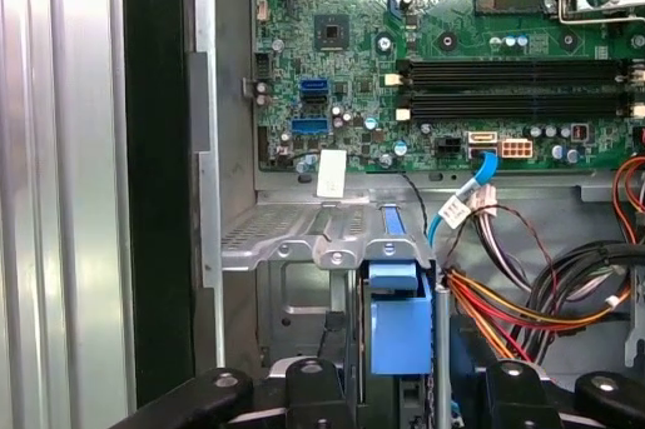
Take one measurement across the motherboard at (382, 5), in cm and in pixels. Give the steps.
True span ≈ 21.7 cm
Endpoints: (254, 5), (613, 5)
Span in pixels = 613 - 254 = 359 px
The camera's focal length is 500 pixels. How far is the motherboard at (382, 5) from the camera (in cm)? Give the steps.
Distance from the camera = focal length * true span / span in pixels = 500 * 21.7 / 359 = 30.2 cm
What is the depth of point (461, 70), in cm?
30.5
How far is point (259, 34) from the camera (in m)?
0.310
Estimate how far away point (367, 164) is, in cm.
31.3
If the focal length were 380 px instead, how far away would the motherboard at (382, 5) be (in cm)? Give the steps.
Distance from the camera = focal length * true span / span in pixels = 380 * 21.7 / 359 = 23.0 cm
